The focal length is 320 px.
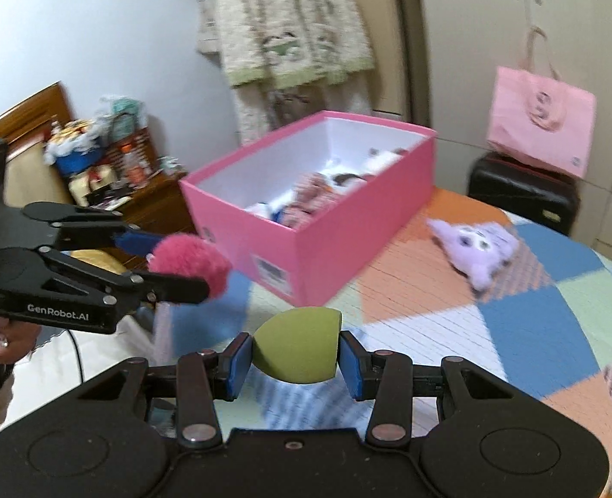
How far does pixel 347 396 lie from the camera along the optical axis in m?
0.241

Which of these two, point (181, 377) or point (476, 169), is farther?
point (476, 169)

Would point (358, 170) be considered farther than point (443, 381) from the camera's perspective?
Yes

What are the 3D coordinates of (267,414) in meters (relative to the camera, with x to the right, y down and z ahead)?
(-0.031, 0.136, 0.239)

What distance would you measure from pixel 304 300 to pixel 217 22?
922mm

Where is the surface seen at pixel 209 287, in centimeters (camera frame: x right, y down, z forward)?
(-6.1, 2.4, 19.5)

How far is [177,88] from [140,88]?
182 mm

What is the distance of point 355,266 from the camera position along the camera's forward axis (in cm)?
34.4

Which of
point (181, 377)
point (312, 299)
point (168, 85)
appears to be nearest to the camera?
point (181, 377)

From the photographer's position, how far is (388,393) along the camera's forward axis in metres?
0.071

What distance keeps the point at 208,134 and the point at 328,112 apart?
1169 millimetres

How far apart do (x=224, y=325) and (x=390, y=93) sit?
117.2 cm

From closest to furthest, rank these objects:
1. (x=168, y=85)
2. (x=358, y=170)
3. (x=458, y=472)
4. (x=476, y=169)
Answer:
(x=458, y=472) → (x=358, y=170) → (x=476, y=169) → (x=168, y=85)

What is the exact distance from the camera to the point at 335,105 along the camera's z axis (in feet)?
3.976

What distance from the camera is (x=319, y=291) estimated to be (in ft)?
1.020

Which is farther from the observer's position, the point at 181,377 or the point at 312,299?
the point at 312,299

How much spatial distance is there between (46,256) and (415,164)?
0.378 m

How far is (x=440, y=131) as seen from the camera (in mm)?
1000

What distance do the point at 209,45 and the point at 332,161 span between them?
1118 mm

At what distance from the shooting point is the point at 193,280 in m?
0.180

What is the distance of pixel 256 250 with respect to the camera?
1.010ft

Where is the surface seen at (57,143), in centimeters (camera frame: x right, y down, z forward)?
(-89.0, -40.0, 85.5)

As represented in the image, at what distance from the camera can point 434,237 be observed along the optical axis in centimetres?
38.5
